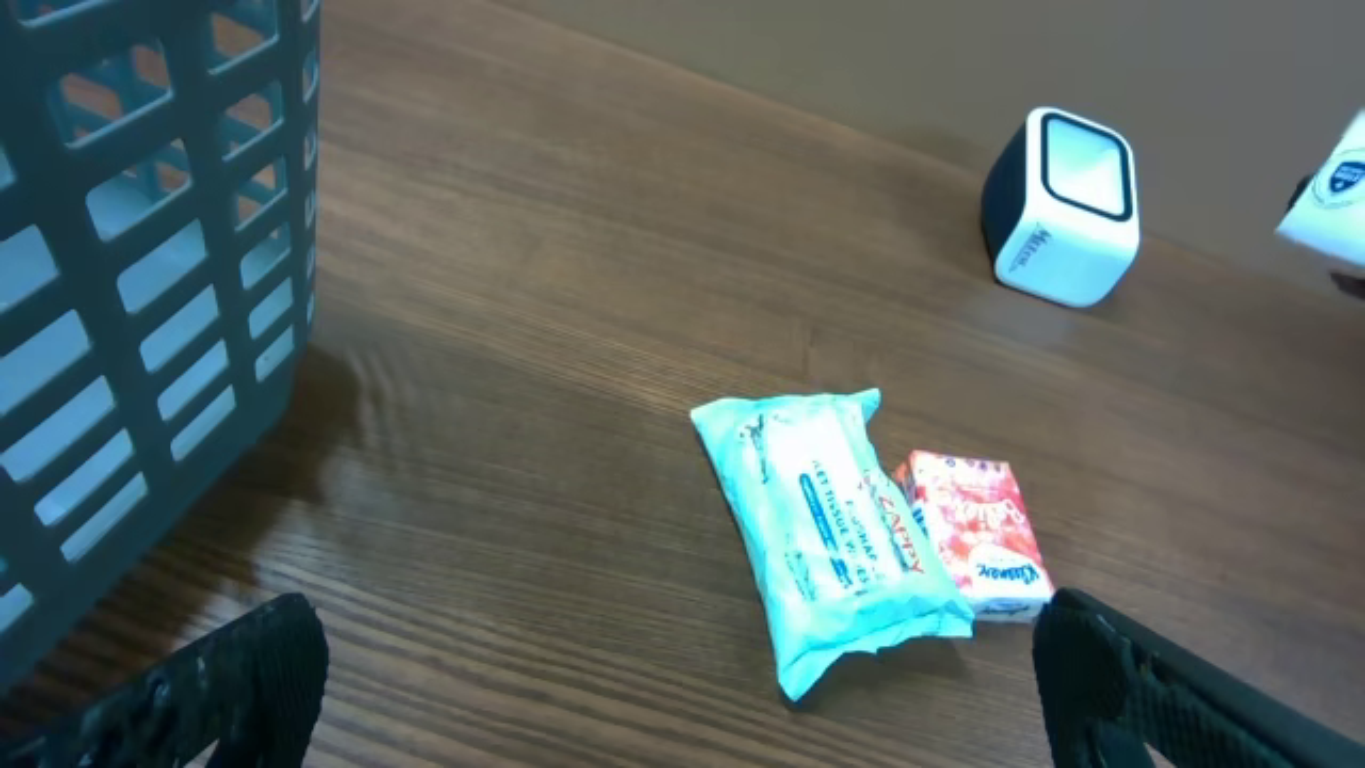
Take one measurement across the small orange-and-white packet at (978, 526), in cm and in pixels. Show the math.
Real size ≈ 7.9 cm
Edge pixels: (942, 454), (1025, 620)
Size in the image = √((1025 − 942)² + (620 − 454)²) = 186 px
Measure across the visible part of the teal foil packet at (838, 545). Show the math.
Real size ≈ 10.9 cm
Edge pixels: (783, 396), (876, 649)
Size in the image = √((876 − 783)² + (649 − 396)²) = 270 px
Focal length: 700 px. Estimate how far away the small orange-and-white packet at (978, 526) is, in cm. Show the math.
Distance from the camera = focal length × real size / size in the image = 700 × 7.9 / 186 = 29.7 cm
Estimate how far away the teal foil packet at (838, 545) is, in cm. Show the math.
Distance from the camera = focal length × real size / size in the image = 700 × 10.9 / 270 = 28.3 cm
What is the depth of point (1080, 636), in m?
0.083
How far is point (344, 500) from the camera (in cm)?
26.5
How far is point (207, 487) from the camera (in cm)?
24.6
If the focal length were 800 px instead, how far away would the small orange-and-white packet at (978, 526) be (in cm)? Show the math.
Distance from the camera = focal length × real size / size in the image = 800 × 7.9 / 186 = 34.0 cm
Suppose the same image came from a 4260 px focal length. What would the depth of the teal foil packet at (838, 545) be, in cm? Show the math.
Distance from the camera = focal length × real size / size in the image = 4260 × 10.9 / 270 = 172.0 cm
